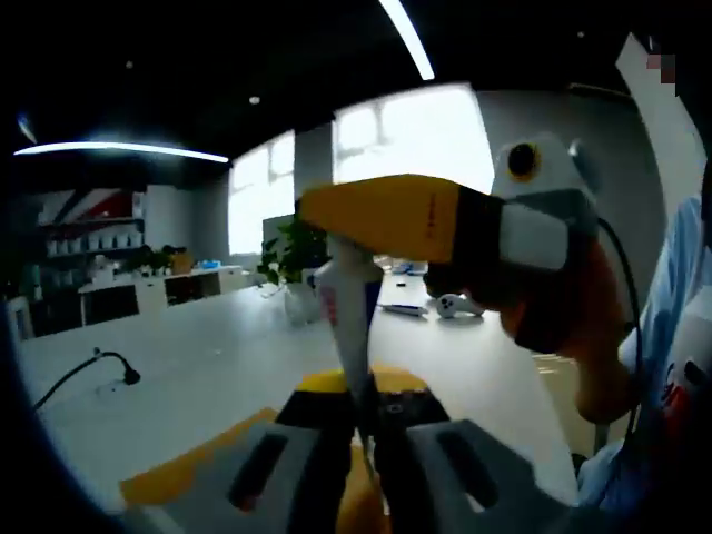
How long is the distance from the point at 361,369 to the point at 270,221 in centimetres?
300.3

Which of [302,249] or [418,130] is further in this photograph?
[418,130]

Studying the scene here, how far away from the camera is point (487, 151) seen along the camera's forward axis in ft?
6.206

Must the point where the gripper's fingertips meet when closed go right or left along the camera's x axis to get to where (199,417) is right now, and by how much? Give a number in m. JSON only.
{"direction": "left", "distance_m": 0.204}

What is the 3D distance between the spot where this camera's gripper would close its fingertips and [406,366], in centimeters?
26.2

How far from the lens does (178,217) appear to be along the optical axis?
3.734m

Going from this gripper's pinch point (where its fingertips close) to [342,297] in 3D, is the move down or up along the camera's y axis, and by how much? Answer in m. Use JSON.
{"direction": "up", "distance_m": 0.039}

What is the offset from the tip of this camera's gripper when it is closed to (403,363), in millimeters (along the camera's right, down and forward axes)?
(70, 114, 238)

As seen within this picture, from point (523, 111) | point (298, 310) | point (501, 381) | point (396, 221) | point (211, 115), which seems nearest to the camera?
point (396, 221)

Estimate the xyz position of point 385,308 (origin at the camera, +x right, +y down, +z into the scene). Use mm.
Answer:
(67, 132, 693)

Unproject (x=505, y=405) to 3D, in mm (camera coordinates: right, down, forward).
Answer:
(174, 171, 206)

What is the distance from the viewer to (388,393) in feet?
0.272

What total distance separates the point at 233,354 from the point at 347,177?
2.515 m

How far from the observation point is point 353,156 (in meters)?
2.534

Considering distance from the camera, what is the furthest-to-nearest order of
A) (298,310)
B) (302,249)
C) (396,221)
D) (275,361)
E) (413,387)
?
(302,249) → (298,310) → (275,361) → (413,387) → (396,221)

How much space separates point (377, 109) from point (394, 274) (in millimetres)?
2107

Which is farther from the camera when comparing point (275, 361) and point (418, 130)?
point (418, 130)

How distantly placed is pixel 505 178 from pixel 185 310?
968mm

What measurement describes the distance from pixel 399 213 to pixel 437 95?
2.825 metres

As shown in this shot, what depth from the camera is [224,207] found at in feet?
12.226

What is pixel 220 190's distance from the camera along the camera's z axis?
376.6 cm

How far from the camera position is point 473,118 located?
1889 millimetres

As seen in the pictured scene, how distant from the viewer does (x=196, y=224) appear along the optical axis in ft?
13.962

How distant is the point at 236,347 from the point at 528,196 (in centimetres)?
52.8

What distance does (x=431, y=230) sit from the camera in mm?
65

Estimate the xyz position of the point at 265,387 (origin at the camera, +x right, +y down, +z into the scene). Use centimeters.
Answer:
(-14.5, 18.2, 28.8)

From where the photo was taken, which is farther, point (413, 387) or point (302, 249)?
point (302, 249)
